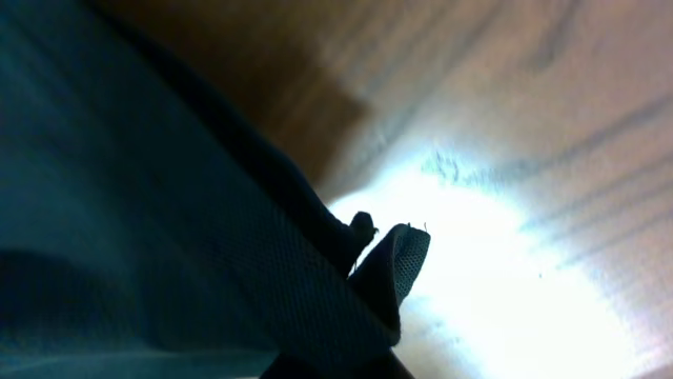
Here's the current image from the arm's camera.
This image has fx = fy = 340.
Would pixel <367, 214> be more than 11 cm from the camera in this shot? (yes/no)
Yes.
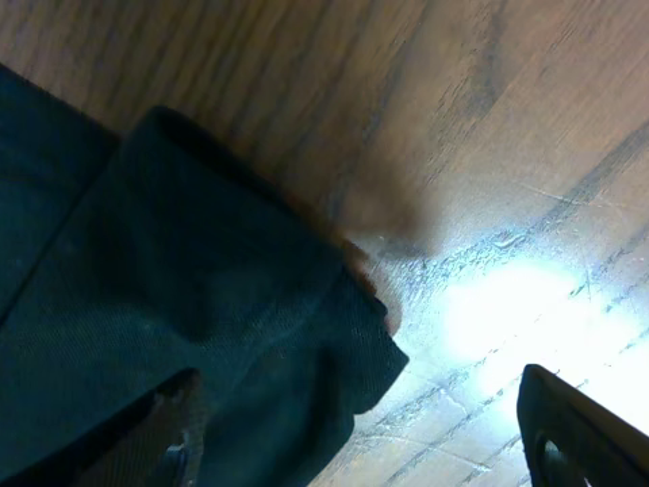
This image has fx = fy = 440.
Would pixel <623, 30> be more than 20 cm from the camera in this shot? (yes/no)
No.
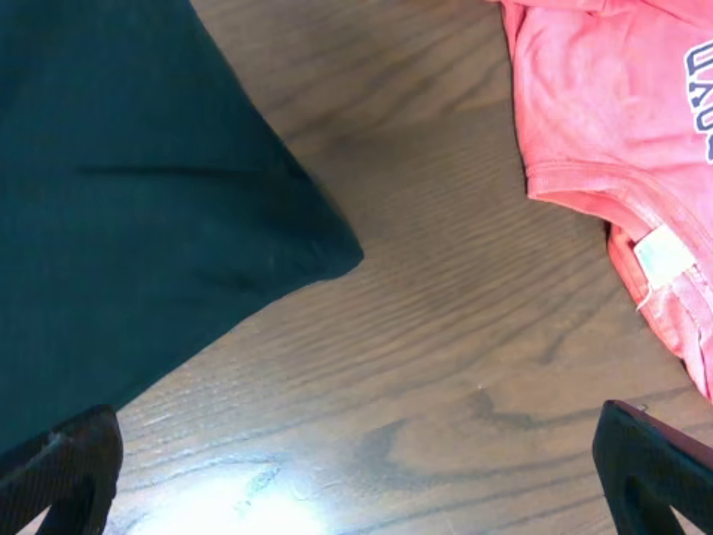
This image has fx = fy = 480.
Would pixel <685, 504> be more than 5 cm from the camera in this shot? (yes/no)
Yes.
